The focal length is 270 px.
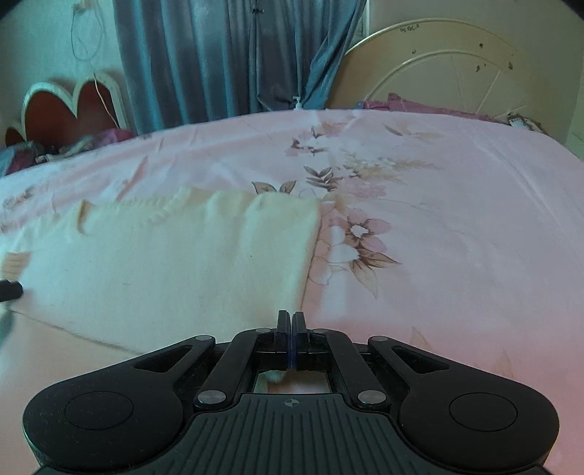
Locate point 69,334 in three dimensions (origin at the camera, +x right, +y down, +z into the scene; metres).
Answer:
(-0.172, 0.063, 0.151)

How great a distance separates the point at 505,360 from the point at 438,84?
1639 millimetres

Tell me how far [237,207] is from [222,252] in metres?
0.058

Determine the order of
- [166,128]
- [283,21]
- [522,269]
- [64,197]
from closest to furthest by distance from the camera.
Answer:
[522,269] → [64,197] → [283,21] → [166,128]

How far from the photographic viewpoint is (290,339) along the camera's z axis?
107mm

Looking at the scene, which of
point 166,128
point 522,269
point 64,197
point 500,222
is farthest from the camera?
point 166,128

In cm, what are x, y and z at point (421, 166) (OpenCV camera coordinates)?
(15.6, -10.3, 29.1)

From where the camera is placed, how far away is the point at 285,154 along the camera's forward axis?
12.82 inches

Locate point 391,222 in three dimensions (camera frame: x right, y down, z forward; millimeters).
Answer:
(86, -26, 226)

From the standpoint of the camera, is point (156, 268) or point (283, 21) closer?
point (156, 268)

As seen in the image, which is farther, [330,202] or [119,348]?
[330,202]

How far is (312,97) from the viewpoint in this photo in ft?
4.174

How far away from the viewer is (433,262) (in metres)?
0.191

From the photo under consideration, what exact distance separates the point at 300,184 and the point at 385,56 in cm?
137.6

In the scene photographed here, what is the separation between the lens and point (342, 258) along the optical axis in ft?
0.661

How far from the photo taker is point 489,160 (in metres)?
0.305

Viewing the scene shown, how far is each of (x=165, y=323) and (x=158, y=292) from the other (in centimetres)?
2.8

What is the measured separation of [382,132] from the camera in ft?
1.192

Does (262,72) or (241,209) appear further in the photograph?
(262,72)

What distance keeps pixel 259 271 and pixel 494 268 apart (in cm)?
18.9

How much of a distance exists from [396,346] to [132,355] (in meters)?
0.155

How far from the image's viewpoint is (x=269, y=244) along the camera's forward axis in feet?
0.687

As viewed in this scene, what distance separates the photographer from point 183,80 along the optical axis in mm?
1176
